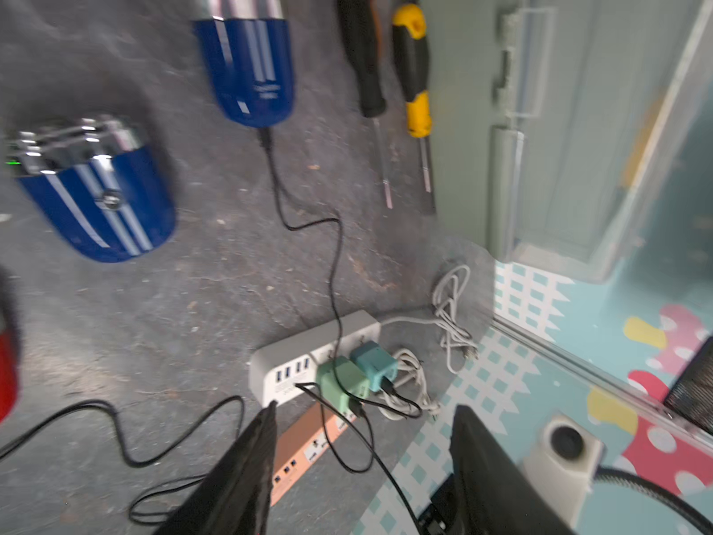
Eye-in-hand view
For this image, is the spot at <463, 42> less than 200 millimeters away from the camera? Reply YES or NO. NO.
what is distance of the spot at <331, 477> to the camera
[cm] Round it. The spot at <331, 477> appears at a camera distance of 51 centimeters.
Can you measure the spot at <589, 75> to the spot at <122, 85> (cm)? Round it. Taking depth into account, the spot at <589, 75> and the spot at <122, 85> are 30 centimeters apart.
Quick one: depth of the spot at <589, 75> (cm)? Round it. Along the camera's viewing axis, the spot at <589, 75> is 20 centimeters out.
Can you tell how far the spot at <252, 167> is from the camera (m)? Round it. In camera coordinates, the spot at <252, 167> has a depth of 0.23 meters.
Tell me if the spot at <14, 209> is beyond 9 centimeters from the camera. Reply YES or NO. YES.
